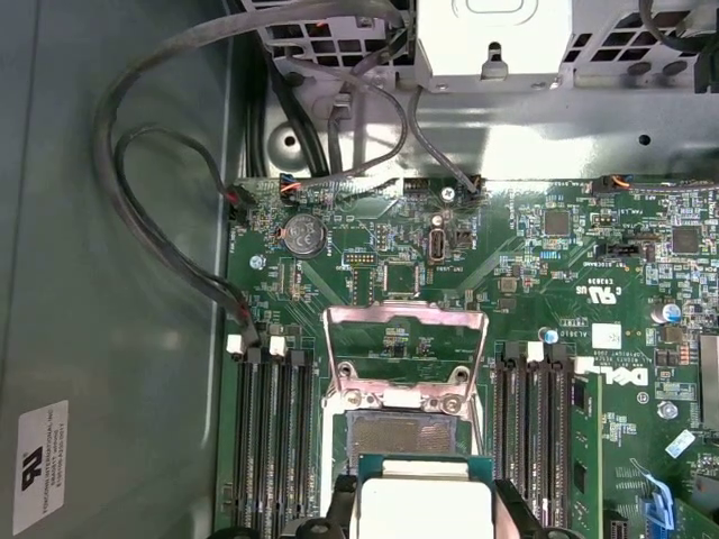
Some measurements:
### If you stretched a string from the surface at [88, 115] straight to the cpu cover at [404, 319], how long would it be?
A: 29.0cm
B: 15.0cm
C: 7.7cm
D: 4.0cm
B

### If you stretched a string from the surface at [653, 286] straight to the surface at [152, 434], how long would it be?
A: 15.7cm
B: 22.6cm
B

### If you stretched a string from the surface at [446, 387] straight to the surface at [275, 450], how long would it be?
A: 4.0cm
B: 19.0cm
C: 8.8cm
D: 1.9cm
C

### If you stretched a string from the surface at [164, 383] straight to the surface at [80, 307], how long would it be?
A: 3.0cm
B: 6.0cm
B

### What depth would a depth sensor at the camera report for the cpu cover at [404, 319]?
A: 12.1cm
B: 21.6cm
B

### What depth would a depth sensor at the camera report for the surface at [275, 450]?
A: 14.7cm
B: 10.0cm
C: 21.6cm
C

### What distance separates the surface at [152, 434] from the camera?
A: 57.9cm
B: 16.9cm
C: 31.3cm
B

